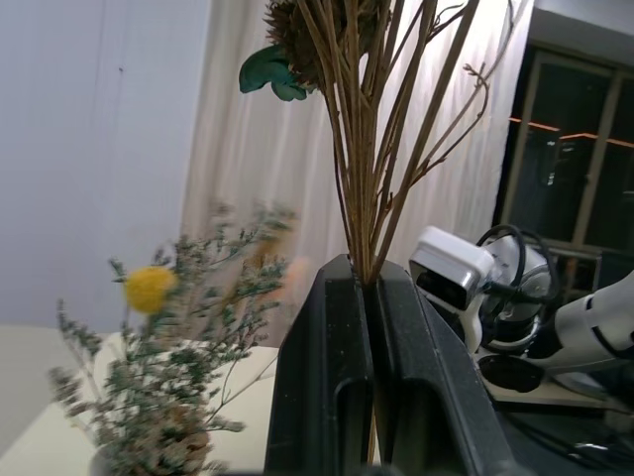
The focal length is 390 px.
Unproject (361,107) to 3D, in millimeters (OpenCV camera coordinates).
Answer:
(9, -27, 79)

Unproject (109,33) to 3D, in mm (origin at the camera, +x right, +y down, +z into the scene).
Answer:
(-493, -490, 916)

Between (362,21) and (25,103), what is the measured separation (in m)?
1.081

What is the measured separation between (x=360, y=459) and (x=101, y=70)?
1095 mm

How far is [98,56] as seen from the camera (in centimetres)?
91.6

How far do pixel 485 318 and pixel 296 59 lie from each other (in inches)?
9.20

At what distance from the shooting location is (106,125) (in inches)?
36.90

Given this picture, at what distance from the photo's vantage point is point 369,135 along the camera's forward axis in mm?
79

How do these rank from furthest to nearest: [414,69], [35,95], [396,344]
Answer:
1. [35,95]
2. [414,69]
3. [396,344]

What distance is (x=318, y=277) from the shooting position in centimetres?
7.8

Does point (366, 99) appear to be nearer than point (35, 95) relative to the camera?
Yes

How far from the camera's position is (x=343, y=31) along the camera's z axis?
81mm

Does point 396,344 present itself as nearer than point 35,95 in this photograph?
Yes

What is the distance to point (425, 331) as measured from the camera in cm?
6.8

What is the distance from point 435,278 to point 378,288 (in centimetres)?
16.3

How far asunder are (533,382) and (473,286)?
0.217 m

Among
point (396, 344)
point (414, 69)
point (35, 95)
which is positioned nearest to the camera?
point (396, 344)

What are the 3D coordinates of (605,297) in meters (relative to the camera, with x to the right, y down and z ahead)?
(0.242, 0.048, 0.324)

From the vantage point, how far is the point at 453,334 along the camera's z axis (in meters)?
0.070

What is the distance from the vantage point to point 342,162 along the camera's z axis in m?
0.083

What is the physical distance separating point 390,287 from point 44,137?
1078mm

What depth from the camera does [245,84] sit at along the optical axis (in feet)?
0.435
